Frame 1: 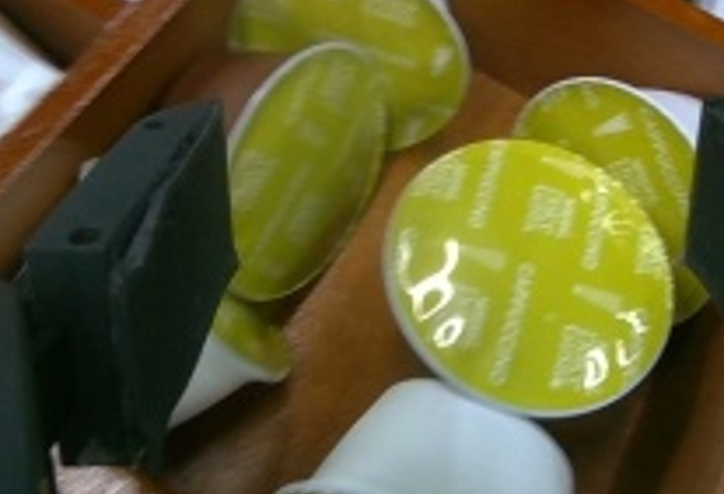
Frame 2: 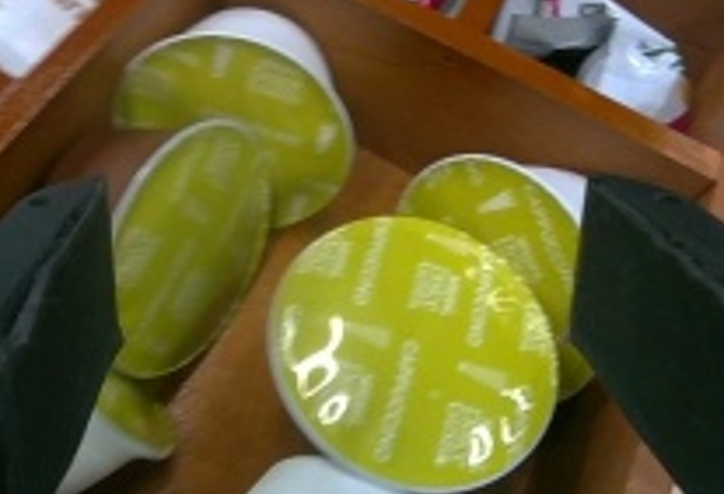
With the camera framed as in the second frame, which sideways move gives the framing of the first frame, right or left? left
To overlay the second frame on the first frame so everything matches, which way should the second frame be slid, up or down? up
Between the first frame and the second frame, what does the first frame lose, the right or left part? right
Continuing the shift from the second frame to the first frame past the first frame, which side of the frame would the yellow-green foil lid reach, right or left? right
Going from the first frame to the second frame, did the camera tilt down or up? up
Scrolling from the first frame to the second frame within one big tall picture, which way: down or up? up
